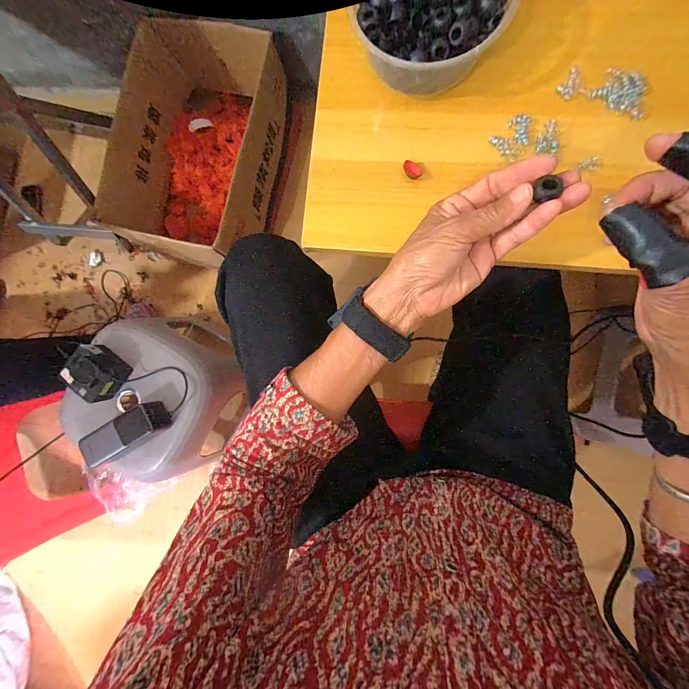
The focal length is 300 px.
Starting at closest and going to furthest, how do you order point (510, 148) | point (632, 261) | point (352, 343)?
point (632, 261), point (352, 343), point (510, 148)

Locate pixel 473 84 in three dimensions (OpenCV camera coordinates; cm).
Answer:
(13.3, -26.7, 31.1)

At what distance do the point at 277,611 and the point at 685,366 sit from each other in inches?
12.33

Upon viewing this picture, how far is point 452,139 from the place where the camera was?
31.6cm

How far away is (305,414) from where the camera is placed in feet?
0.890

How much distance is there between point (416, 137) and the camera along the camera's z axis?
31.6 cm

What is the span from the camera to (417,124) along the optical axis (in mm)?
317

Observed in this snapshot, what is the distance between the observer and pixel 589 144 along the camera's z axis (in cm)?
29.7

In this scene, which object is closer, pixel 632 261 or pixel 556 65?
pixel 632 261

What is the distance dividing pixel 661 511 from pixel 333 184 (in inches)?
16.46

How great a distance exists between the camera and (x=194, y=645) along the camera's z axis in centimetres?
17.0

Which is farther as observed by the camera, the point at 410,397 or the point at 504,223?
the point at 410,397

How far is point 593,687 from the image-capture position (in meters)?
0.173

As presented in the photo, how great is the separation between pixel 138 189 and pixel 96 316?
0.405 metres

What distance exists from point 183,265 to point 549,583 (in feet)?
3.124

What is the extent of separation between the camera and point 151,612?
19.0 centimetres

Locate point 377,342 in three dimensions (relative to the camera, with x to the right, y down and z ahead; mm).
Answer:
(28, -2, 254)

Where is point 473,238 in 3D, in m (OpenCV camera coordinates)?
(0.094, -0.077, 0.219)

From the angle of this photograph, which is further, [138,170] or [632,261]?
[138,170]

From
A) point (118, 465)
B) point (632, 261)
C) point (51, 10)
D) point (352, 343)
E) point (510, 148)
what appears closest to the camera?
point (632, 261)

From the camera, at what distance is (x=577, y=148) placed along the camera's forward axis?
11.77 inches

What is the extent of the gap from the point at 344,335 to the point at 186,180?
833 mm

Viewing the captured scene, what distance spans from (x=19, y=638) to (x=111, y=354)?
1.029 m
